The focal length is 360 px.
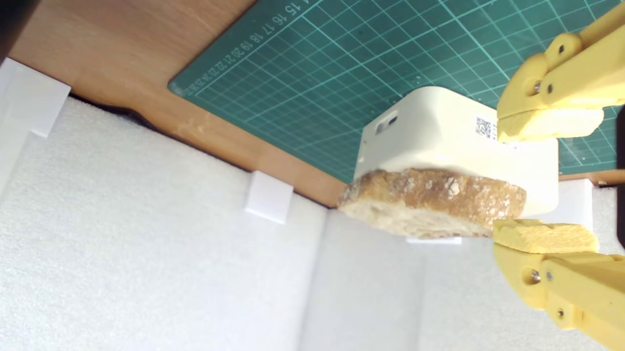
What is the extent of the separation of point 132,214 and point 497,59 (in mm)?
397

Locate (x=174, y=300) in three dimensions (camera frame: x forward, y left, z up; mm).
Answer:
(450, 158, -143)

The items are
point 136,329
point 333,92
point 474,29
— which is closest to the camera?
point 474,29

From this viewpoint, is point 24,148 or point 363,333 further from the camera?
point 363,333

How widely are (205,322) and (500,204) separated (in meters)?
0.38

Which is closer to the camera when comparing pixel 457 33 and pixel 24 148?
pixel 457 33

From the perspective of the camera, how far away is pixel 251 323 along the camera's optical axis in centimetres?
50.7

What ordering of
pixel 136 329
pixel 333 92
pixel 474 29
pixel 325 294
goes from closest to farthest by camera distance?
1. pixel 474 29
2. pixel 333 92
3. pixel 136 329
4. pixel 325 294

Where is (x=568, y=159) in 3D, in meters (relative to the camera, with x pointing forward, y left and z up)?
(0.328, -0.240, 0.023)

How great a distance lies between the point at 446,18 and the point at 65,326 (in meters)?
0.45

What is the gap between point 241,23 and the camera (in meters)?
0.25

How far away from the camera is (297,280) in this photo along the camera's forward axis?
0.56 m

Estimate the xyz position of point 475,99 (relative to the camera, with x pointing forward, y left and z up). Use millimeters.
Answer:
(266, -126, 62)

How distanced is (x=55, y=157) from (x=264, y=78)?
25.3cm

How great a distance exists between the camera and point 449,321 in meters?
0.40

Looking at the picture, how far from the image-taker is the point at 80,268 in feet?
1.30

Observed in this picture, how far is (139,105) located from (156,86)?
6.0 centimetres

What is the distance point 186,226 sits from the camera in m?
0.47

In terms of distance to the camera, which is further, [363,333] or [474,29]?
[363,333]

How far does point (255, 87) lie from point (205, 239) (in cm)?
23.9

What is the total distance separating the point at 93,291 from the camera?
40.2cm

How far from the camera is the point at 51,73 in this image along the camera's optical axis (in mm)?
382

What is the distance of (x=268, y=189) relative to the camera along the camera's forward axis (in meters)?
0.53
